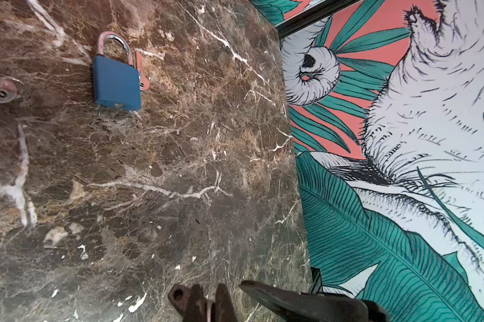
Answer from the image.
real length of the small dark padlock located at (x=115, y=76) (centimeters)	7.2
the small dark padlock located at (x=115, y=76) grip opening (centimeters)	4.4
the small dark padlock located at (x=115, y=76) depth value (centimeters)	21.3
